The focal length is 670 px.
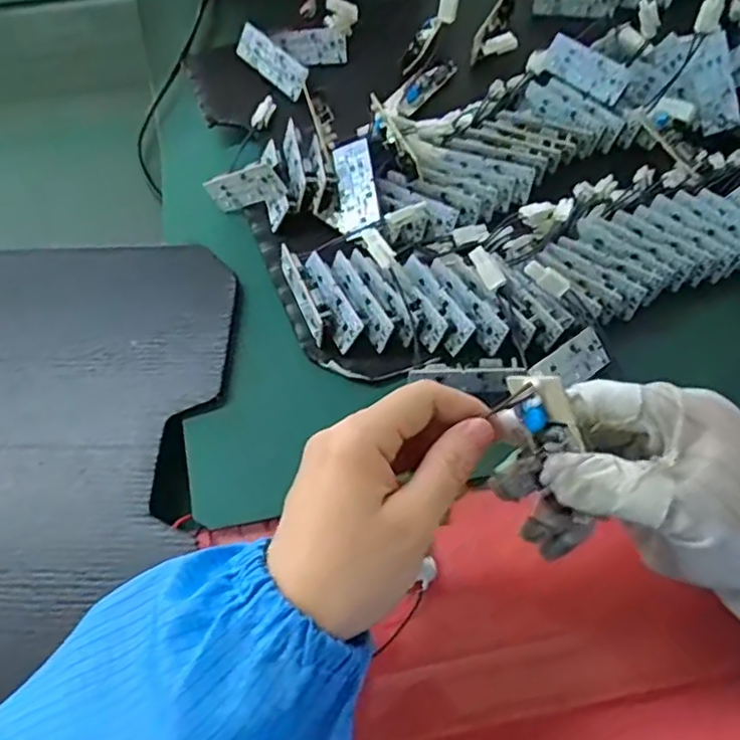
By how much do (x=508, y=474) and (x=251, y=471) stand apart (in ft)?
0.47

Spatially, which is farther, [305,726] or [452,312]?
[452,312]

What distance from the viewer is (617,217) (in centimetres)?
42.3

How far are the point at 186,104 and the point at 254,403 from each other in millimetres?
283

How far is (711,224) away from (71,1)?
58.3 cm

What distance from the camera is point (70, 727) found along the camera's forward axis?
0.23 m

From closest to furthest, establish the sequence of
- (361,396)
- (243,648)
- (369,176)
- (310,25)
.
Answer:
(243,648), (361,396), (369,176), (310,25)

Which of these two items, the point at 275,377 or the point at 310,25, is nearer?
the point at 275,377

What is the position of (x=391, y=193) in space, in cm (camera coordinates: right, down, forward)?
(1.4, -11.6, 44.1)

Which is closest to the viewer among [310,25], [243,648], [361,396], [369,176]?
[243,648]

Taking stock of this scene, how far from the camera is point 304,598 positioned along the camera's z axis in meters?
0.23

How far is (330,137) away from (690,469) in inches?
12.21

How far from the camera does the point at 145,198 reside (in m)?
0.50

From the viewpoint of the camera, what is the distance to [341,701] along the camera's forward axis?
24.0 centimetres

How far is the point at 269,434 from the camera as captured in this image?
370 millimetres

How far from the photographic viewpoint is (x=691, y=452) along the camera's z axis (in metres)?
0.26

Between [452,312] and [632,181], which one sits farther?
[632,181]

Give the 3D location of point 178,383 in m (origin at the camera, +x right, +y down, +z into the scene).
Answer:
(-0.111, 0.008, 0.388)

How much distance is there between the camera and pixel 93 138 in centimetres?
52.8

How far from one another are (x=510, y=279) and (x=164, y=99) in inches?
13.10

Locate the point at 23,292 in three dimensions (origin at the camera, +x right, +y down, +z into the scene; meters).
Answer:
(-0.221, -0.050, 0.427)

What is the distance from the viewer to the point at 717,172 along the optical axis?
0.45 metres

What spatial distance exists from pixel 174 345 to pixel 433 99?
27.6cm
